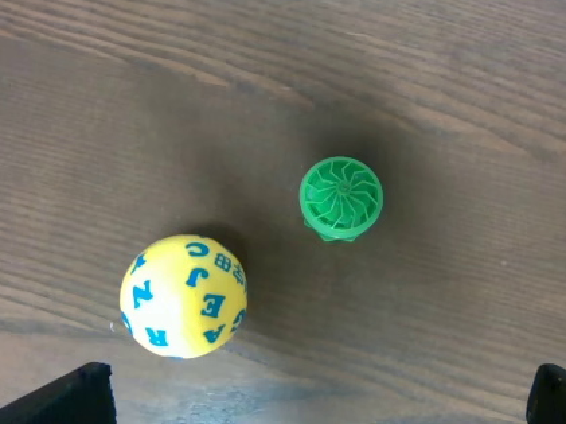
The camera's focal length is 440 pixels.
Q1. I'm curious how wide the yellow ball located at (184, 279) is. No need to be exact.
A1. 0.06 metres

